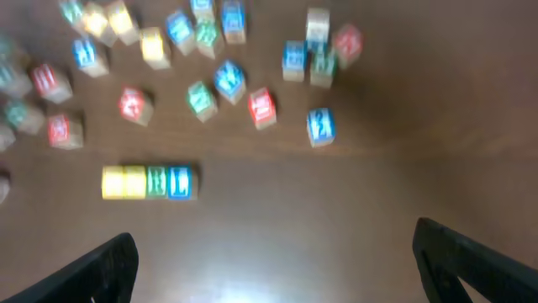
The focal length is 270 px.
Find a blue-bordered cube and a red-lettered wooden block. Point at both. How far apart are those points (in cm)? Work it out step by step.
Blue-bordered cube: at (181, 182), depth ≈ 35.1 cm
Red-lettered wooden block: at (262, 108), depth ≈ 36.0 cm
Offset across the image ≈ 14.1 cm
Depth offset = 36.0 − 35.1 = 0.9 cm
Straight-line distance = √(offset across the image² + depth offset²) = √(14.1² + 0.9²) = 14.1 cm
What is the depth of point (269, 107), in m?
0.360
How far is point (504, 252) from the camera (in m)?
0.334
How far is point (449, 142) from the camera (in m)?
0.363
